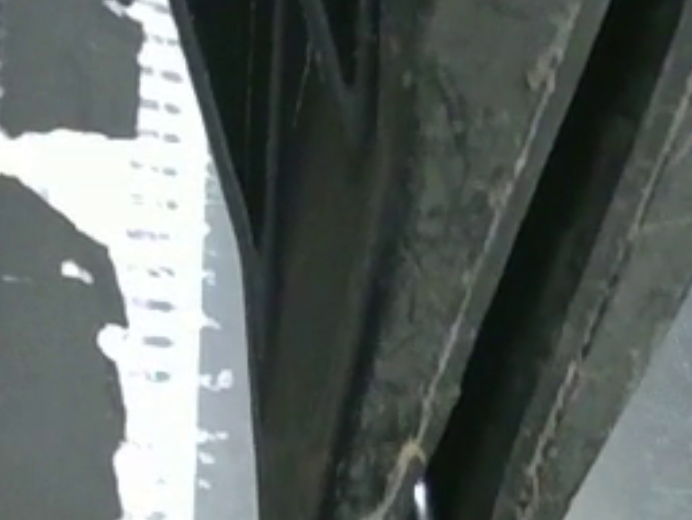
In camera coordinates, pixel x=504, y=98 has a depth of 6.8 centimetres.
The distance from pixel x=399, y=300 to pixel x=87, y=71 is 31.7 centimetres.
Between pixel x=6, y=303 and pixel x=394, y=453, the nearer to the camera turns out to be pixel x=394, y=453.
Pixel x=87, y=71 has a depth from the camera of 37.5 centimetres.
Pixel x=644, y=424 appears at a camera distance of 47.6 centimetres.
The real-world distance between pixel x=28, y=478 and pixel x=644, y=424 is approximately 25.5 centimetres.
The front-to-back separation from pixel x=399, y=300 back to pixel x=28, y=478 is 26.9 centimetres.
